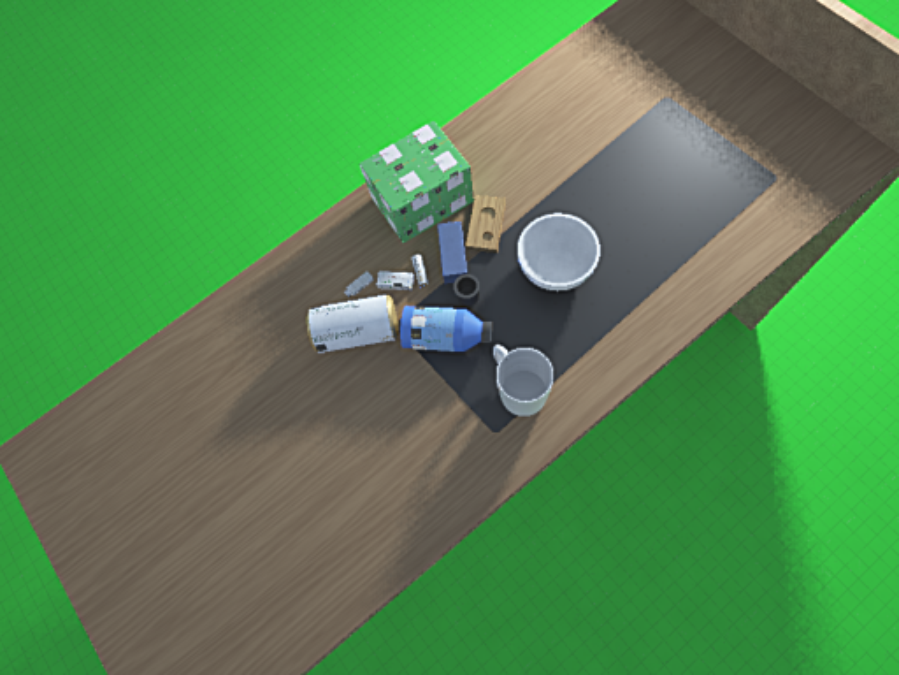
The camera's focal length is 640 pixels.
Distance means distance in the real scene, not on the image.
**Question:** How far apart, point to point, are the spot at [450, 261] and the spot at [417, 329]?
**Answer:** about 13cm

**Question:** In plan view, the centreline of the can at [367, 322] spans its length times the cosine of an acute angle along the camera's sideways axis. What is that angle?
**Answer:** about 9 degrees

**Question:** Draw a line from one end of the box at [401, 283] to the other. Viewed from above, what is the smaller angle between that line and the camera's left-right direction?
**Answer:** about 6 degrees

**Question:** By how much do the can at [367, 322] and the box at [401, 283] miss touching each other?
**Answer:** about 3cm

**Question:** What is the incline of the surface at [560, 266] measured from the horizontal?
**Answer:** about 0 degrees

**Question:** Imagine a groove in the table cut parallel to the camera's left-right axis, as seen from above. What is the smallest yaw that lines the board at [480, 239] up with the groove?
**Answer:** about 80 degrees

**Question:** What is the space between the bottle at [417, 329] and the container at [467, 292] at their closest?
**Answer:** about 2cm

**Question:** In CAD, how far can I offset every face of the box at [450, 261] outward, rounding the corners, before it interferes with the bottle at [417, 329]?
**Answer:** about 6cm

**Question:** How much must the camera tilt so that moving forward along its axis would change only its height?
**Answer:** about 21 degrees

